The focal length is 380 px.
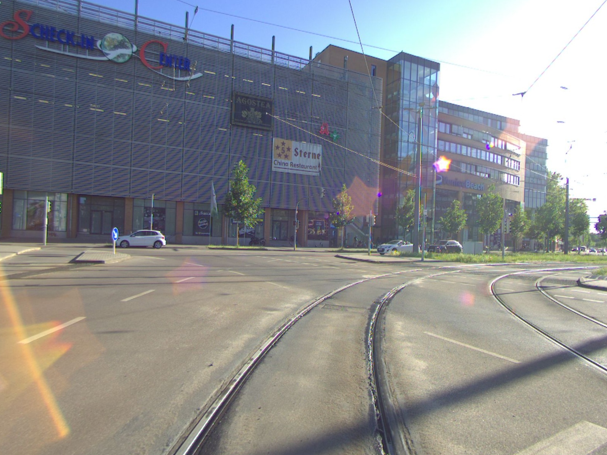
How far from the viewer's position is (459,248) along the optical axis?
3406cm

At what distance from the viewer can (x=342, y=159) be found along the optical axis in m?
52.1

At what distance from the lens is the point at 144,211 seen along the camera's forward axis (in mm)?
40914

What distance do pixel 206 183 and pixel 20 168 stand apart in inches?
706

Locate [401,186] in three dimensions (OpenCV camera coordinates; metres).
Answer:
(15.92, -6.40, 61.40)

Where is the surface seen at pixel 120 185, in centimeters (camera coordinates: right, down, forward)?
(-1935, -422, 3922)

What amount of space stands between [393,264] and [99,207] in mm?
34155

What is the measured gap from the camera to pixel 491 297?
32.0ft

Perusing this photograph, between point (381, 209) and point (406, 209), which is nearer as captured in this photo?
point (406, 209)

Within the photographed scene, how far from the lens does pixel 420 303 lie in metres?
8.19

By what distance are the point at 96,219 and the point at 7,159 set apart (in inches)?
374

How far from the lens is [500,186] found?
7860 centimetres

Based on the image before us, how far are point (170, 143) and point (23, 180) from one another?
14.4m

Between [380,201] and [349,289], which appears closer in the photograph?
[349,289]

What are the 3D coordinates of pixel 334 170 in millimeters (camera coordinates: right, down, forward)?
(4189, -7374, 51074)

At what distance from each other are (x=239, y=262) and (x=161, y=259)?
3248 mm

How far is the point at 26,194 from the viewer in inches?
1423

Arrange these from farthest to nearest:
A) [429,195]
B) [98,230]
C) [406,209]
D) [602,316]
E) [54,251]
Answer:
[429,195], [406,209], [98,230], [54,251], [602,316]

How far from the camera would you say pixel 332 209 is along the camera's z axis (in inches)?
2006

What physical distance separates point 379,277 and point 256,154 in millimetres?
35608

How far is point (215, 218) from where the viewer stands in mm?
44531

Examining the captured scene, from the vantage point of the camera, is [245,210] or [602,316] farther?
[245,210]

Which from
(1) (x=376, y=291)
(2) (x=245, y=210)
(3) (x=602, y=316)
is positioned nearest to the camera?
(3) (x=602, y=316)
